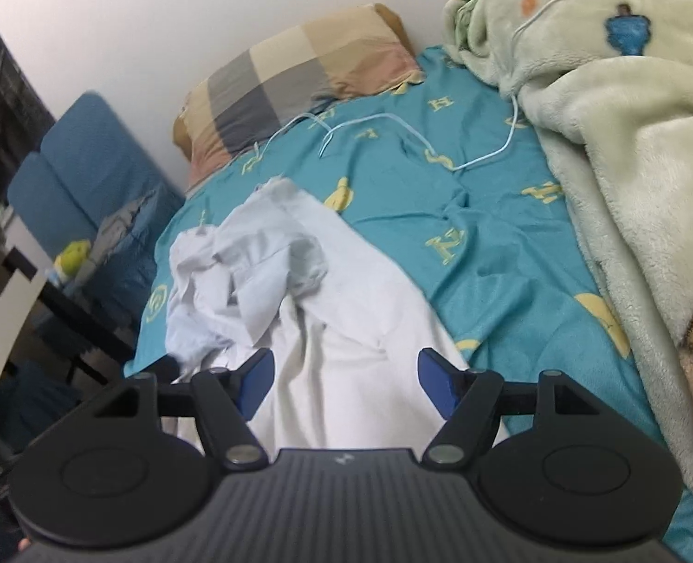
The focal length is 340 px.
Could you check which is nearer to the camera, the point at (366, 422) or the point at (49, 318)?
point at (366, 422)
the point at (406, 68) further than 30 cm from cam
yes
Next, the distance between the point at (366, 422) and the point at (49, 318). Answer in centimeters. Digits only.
126.9
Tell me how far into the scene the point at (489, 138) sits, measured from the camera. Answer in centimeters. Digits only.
44.8
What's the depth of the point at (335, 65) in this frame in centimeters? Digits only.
79.8
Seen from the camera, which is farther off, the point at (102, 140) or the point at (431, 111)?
point at (102, 140)
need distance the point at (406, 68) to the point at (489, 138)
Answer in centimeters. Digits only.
45.3
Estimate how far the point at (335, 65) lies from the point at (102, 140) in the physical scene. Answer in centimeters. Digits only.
93.9
